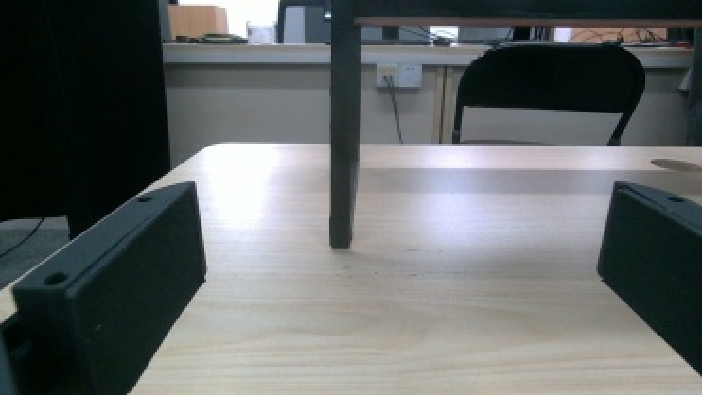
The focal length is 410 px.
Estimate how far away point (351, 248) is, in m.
0.301
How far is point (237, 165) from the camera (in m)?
0.479
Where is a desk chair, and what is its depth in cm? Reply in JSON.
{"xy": [549, 93], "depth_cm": 99.2}
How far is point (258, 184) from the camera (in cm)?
42.3
